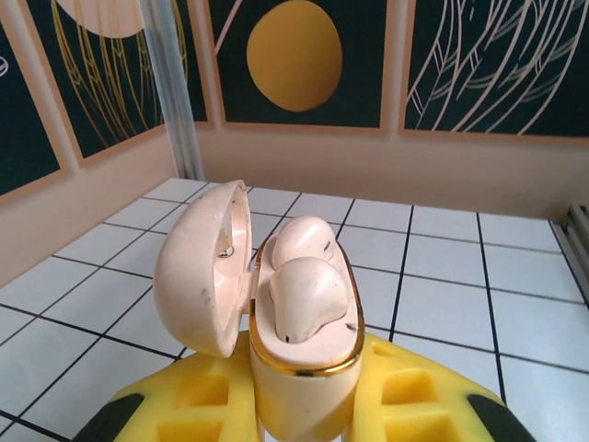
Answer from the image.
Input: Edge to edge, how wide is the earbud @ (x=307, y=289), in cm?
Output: Roughly 1.4 centimeters.
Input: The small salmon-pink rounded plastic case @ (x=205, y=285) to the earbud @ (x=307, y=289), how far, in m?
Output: Roughly 0.018 meters.
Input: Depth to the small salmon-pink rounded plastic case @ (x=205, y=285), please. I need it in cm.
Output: Roughly 6.0 centimeters.
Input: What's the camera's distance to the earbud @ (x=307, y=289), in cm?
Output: Roughly 6.5 centimeters.
